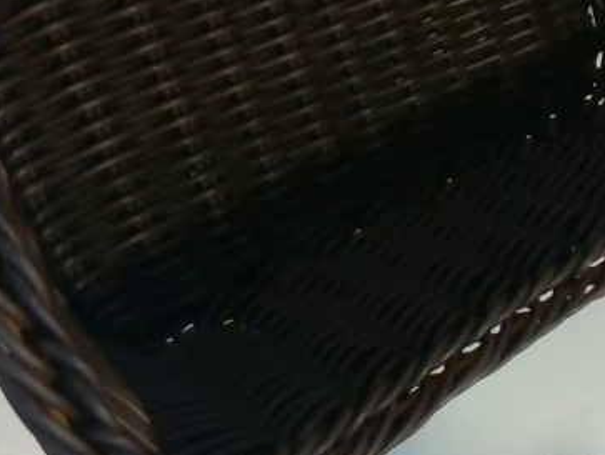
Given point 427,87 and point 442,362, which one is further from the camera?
point 427,87

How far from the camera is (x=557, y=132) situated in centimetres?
29.5

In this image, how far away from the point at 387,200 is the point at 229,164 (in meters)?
0.055

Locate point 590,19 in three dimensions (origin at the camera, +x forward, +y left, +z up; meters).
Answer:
(0.315, -0.107, 0.078)

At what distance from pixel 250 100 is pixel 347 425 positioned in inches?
4.32

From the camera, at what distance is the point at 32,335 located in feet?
0.555

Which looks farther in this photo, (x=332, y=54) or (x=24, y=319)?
(x=332, y=54)

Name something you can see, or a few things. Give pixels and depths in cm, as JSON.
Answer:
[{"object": "basket", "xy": [335, 187], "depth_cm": 27.6}]

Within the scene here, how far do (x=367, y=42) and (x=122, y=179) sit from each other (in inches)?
3.58

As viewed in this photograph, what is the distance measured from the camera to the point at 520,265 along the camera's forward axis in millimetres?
226

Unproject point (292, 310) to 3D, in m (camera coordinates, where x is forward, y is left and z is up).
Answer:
(0.240, 0.003, -0.023)

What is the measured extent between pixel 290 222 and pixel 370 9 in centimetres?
7.4

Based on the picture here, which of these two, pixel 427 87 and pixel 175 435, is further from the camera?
pixel 427 87

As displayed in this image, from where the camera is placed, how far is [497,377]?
33.3 centimetres

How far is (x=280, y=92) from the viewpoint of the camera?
0.872 feet

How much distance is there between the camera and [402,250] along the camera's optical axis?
254mm

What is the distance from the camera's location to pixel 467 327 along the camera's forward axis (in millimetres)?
211

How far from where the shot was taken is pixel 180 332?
0.250 meters
